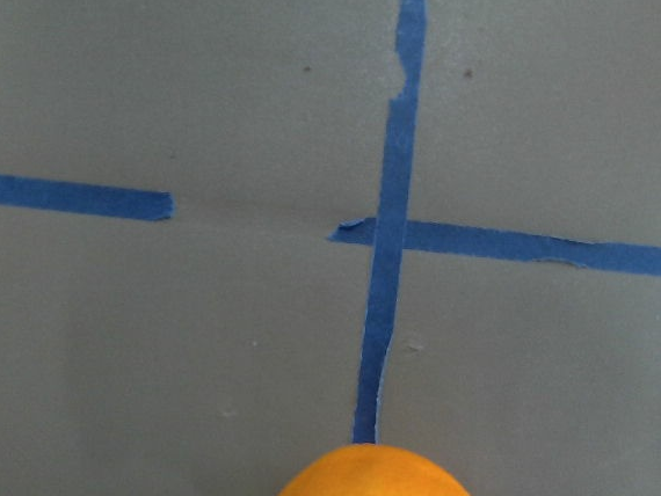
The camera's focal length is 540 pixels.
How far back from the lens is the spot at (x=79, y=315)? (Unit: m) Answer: 0.175 metres
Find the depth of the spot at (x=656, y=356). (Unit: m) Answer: 0.177 metres
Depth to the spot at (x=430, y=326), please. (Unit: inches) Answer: 6.9 inches
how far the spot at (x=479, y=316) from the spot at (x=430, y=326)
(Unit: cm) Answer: 1.7 centimetres
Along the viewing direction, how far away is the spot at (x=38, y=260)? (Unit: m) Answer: 0.176 metres
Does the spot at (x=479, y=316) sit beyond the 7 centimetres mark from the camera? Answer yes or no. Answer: yes
